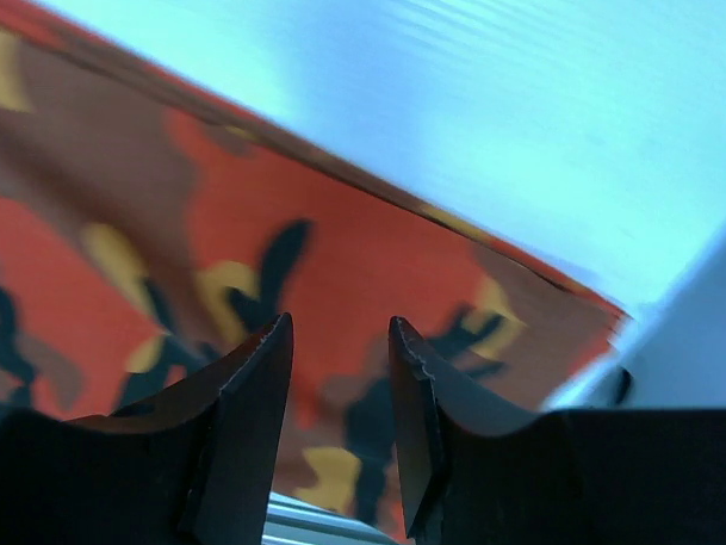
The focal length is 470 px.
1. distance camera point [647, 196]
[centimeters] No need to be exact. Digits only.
19
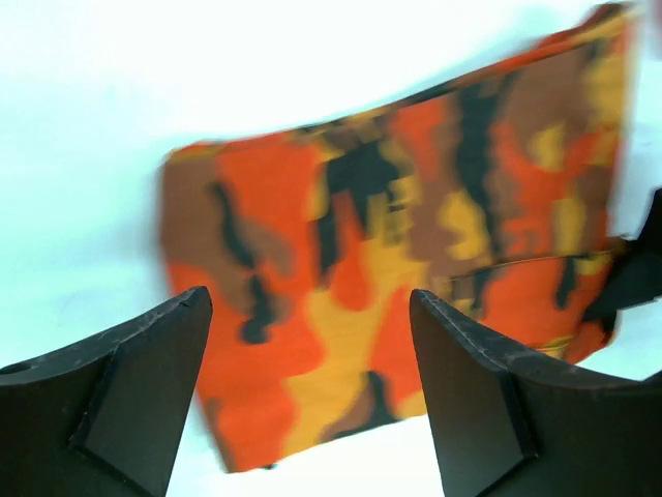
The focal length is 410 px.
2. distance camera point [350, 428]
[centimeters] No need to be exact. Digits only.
30
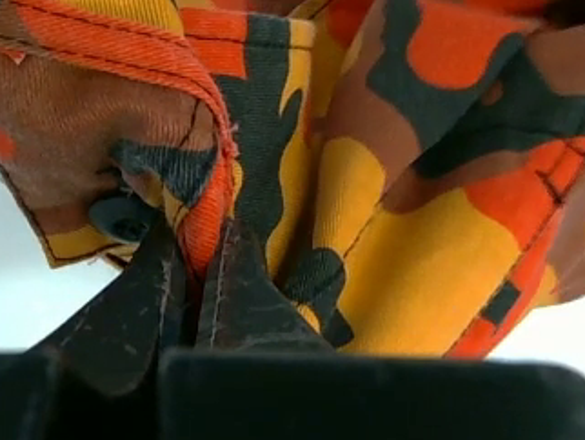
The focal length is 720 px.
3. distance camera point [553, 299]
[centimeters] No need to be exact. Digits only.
42
